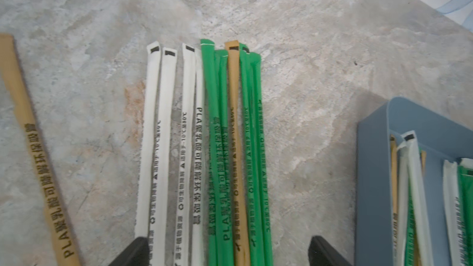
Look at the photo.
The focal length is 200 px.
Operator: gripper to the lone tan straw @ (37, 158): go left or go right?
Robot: Easy: left.
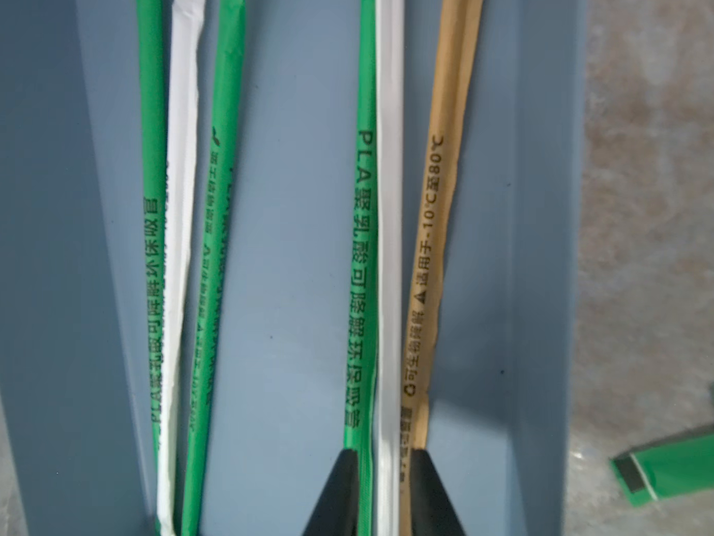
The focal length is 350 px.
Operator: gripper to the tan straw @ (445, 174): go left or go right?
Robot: Easy: right.
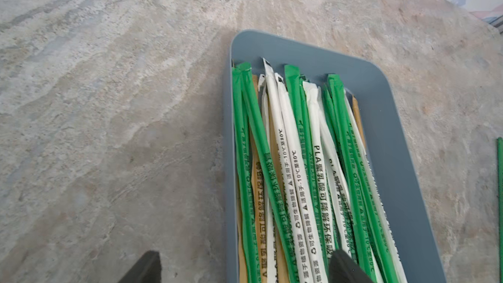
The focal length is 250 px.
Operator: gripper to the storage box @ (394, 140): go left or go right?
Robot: Easy: right.
